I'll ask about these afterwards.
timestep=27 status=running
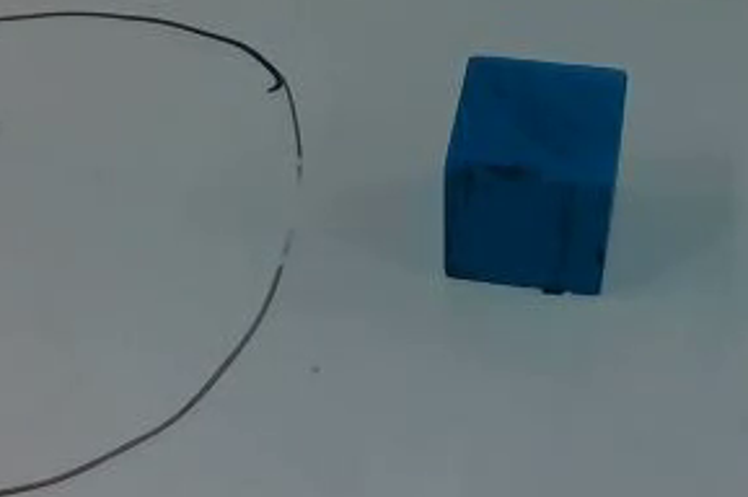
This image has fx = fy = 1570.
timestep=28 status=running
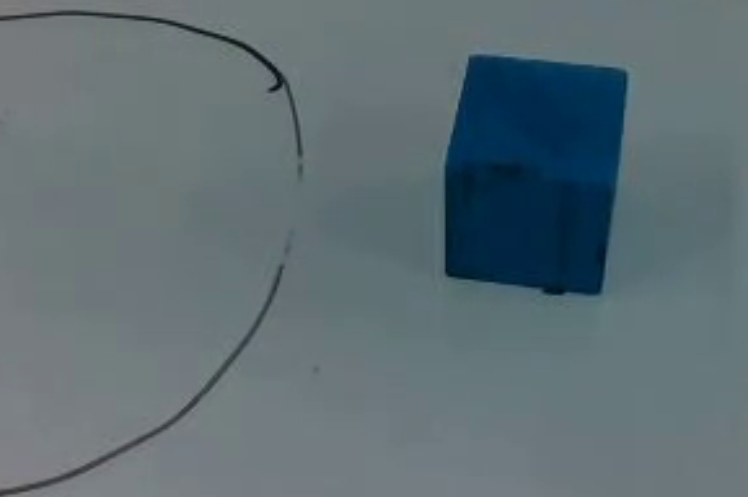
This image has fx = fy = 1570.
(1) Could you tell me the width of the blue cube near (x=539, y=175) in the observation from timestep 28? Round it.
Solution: 5 cm
